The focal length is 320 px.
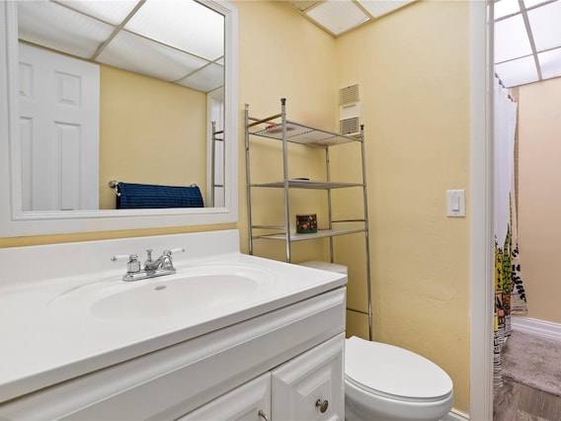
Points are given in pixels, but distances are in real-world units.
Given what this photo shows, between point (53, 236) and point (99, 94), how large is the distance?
0.46 m

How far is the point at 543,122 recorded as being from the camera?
7.62 feet

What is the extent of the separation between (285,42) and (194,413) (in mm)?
1603

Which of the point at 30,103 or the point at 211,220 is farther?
the point at 211,220

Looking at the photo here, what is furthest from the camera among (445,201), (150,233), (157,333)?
(445,201)

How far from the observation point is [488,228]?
128cm

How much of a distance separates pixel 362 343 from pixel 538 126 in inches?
87.6

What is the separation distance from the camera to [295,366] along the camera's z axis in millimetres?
777

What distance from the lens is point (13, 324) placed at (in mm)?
613

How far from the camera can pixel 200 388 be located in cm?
60

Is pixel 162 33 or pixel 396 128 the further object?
pixel 396 128

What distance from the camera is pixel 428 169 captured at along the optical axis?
1.48m

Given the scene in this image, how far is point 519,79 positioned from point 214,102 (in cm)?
239

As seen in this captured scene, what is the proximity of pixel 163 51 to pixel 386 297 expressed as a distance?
4.93ft

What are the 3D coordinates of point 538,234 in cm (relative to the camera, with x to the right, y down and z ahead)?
(197, 18, 235)

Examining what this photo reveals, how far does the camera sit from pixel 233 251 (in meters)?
1.33

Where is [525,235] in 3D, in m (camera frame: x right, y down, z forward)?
(1.92, 0.20, 2.41)

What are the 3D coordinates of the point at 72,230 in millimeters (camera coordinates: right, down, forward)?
(-623, 61, 981)

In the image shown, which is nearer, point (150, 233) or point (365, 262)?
point (150, 233)

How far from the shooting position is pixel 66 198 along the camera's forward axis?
98 centimetres

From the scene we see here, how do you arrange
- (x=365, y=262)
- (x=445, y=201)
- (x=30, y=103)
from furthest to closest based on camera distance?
(x=365, y=262), (x=445, y=201), (x=30, y=103)

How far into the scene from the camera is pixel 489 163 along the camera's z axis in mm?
1276

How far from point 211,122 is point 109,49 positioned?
1.34 feet
